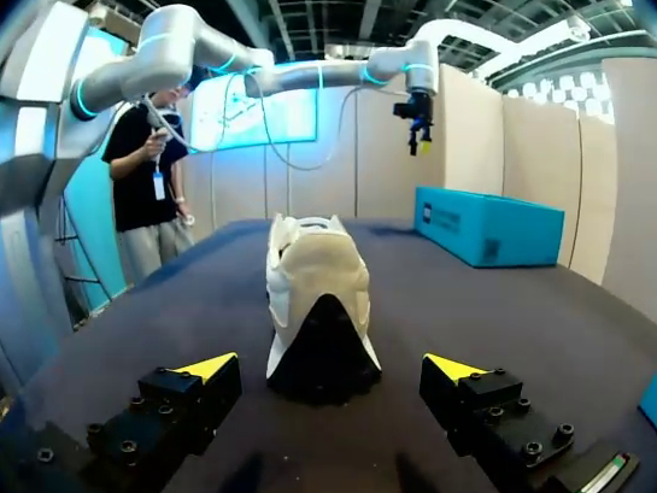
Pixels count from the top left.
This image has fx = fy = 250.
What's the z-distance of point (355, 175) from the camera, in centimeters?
It's 198.0 cm away.

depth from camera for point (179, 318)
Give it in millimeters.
Depth: 270 mm.

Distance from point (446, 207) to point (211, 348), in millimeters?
About 558 mm, straight-line.

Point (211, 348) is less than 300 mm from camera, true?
Yep.

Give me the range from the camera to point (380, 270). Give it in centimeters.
Point (380, 270) sits about 43.7 cm away.

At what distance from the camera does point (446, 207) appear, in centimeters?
Roughly 55.7 cm.

